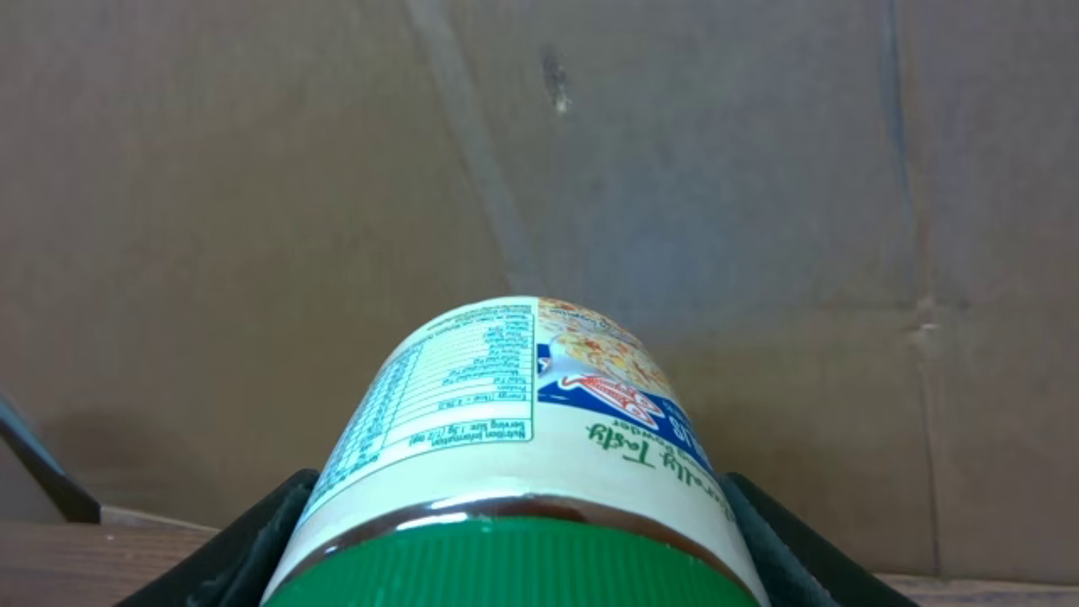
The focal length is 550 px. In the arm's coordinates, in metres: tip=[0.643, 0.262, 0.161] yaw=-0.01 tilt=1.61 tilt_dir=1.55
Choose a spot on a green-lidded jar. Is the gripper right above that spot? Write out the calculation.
Green-lidded jar: pixel (518, 488)
Spot straight below the gripper: (533, 501)
Error right in the image ≈ 0.006 m (measured parallel to the ground, though from here the point appears left of the landing spot)
Error up in the image ≈ -0.023 m (measured parallel to the ground, though from here the point appears above the landing spot)
Image right, in the arm's axes = (cos(yaw), sin(yaw)) = (cos(-0.01), sin(-0.01)) = (1.000, -0.010)
Image up, in the arm's axes = (-sin(yaw), cos(yaw)) = (0.010, 1.000)
Move = error right · image right + error up · image up = 0.006 · (1.000, -0.010) + (-0.023) · (0.010, 1.000) = (0.006, -0.023) m
Goal = tip + move = (0.643, 0.262) + (0.006, -0.023) = (0.649, 0.239) m
Distance to move = √(0.006² + (-0.023)²) = 0.024 m
Lined up (within 0.02 m)? 0.024 ≥ 0.02, so no
